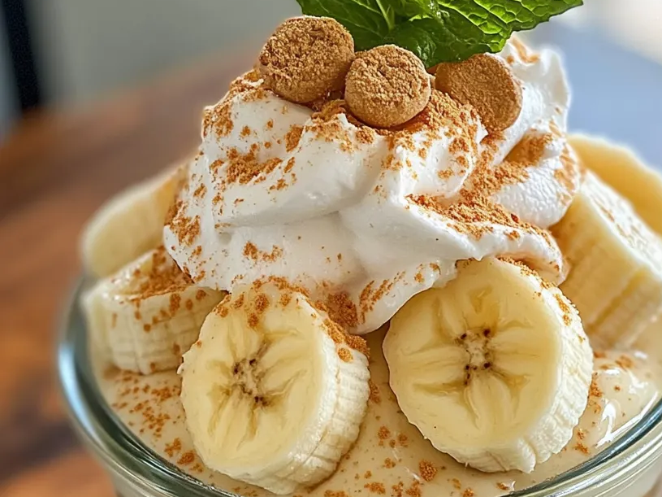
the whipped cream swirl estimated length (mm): 61
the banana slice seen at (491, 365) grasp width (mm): 29
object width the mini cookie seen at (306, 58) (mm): 15
